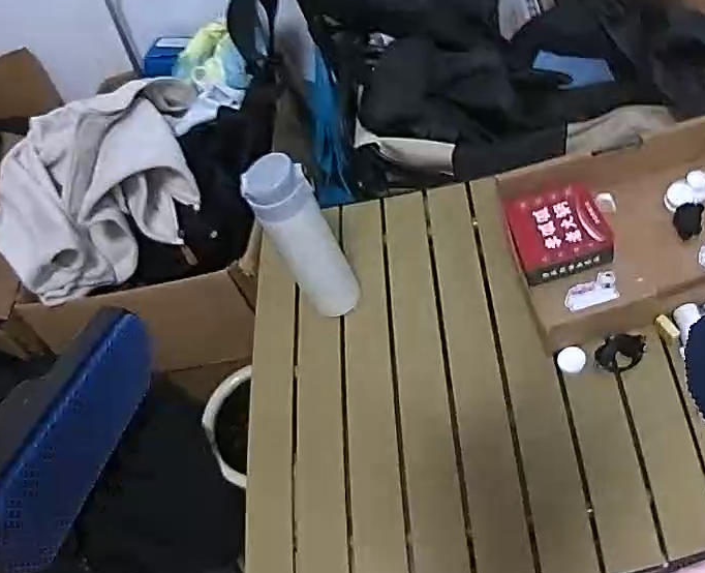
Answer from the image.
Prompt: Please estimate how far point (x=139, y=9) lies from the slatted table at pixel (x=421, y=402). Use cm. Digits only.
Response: 91.2

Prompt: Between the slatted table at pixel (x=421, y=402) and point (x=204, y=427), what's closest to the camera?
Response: slatted table at pixel (x=421, y=402)

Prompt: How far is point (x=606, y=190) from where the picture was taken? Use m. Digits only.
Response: 0.729

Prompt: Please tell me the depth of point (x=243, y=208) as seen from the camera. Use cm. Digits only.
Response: 86.3

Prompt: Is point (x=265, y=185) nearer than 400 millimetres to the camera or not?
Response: No

